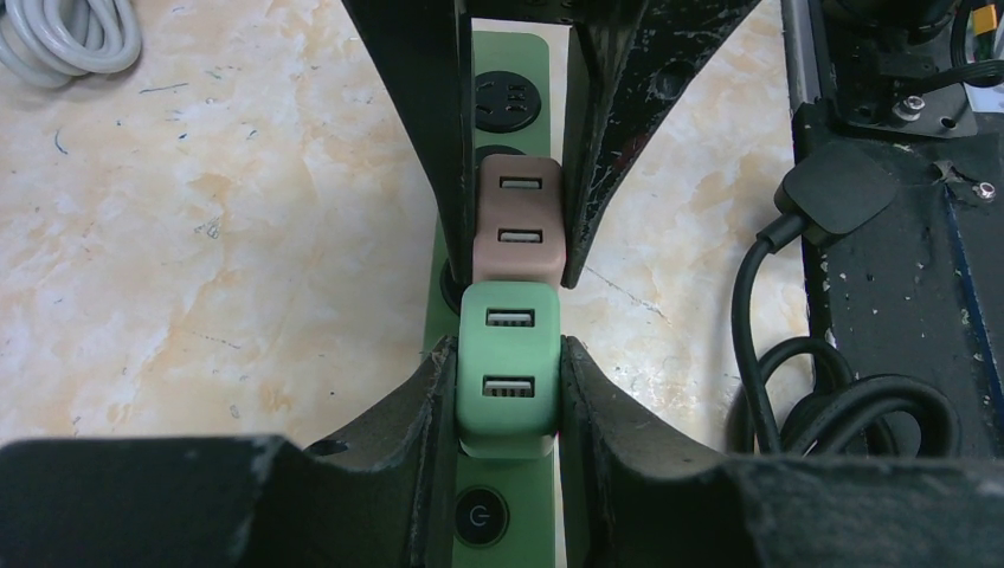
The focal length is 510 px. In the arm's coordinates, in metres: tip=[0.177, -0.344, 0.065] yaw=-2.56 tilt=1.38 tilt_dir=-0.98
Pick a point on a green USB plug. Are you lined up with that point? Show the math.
Green USB plug: pixel (509, 370)
Where the gripper would land if lowered vertically: (510, 350)
Gap right in the picture ~ 0.001 m
Gap up in the picture ~ -0.014 m
Picture right, in the arm's axes = (cos(yaw), sin(yaw)) = (cos(-2.56), sin(-2.56)) = (-0.836, -0.549)
Picture up, in the arm's axes = (-sin(yaw), cos(yaw)) = (0.549, -0.836)
Move = gap right * picture right + gap up * picture up = 0.001 * (-0.836, -0.549) + (-0.014) * (0.549, -0.836) = (-0.009, 0.011) m
Goal = tip + move = (0.177, -0.344) + (-0.009, 0.011) = (0.168, -0.333) m
Length of the move = sqrt((-0.009)**2 + 0.011**2) = 0.014 m
Lined up (within 0.02 m)? 0.014 < 0.02, so yes
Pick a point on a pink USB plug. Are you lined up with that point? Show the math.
Pink USB plug: pixel (516, 219)
Where the gripper would land if lowered vertically: (510, 350)
Gap right in the picture ~ 0.002 m
Gap up in the picture ~ 0.030 m
Picture right, in the arm's axes = (cos(yaw), sin(yaw)) = (cos(-2.56), sin(-2.56)) = (-0.836, -0.549)
Picture up, in the arm's axes = (-sin(yaw), cos(yaw)) = (0.549, -0.836)
Move = gap right * picture right + gap up * picture up = 0.002 * (-0.836, -0.549) + 0.030 * (0.549, -0.836) = (0.015, -0.026) m
Goal = tip + move = (0.177, -0.344) + (0.015, -0.026) = (0.192, -0.370) m
Length of the move = sqrt(0.015**2 + (-0.026)**2) = 0.030 m
Lined up (within 0.02 m)? 0.030 >= 0.02, so no
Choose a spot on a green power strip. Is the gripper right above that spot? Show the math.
Green power strip: pixel (513, 53)
Where the gripper would land if lowered vertically: (510, 350)
Gap right in the picture ~ 0.000 m
Gap up in the picture ~ 0.159 m
Picture right, in the arm's axes = (cos(yaw), sin(yaw)) = (cos(-2.56), sin(-2.56)) = (-0.836, -0.549)
Picture up, in the arm's axes = (-sin(yaw), cos(yaw)) = (0.549, -0.836)
Move = gap right * picture right + gap up * picture up = 0.000 * (-0.836, -0.549) + 0.159 * (0.549, -0.836) = (0.087, -0.133) m
Goal = tip + move = (0.177, -0.344) + (0.087, -0.133) = (0.264, -0.477) m
Length of the move = sqrt(0.087**2 + (-0.133)**2) = 0.159 m
Lined up (within 0.02 m)? 0.159 >= 0.02, so no
